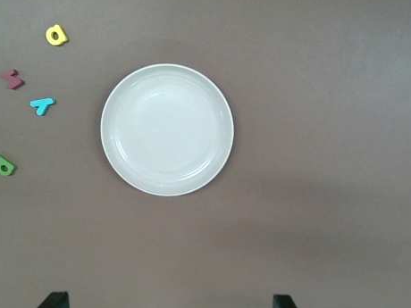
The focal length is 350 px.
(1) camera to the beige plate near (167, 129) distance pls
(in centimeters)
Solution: 53.8
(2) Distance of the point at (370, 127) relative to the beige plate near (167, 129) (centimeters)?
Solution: 32.4
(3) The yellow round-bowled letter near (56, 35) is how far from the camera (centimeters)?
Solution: 50.8
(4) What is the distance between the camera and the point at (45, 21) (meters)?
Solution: 0.504
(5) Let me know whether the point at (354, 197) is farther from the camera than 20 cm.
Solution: yep
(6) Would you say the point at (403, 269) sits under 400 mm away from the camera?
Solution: nope
